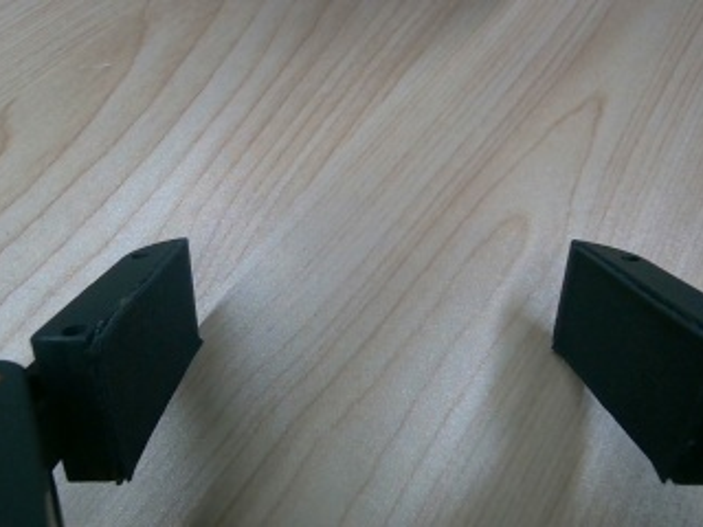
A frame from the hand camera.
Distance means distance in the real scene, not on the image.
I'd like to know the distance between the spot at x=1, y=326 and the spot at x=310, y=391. 71 millimetres.
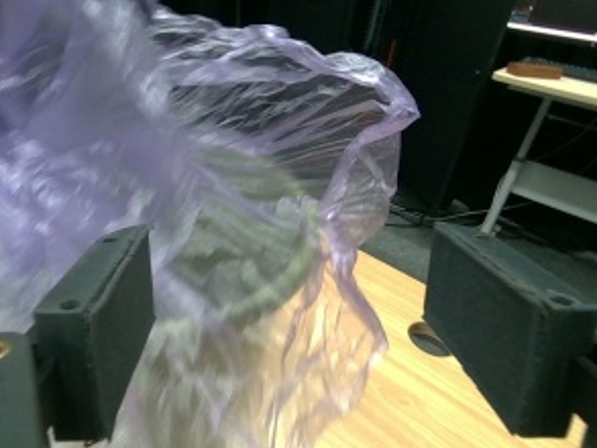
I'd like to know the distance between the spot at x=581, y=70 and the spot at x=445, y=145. 475 millimetres.
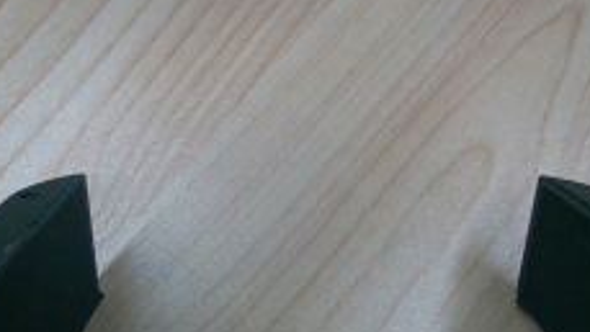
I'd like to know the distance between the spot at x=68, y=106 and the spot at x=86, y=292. 49 millimetres.
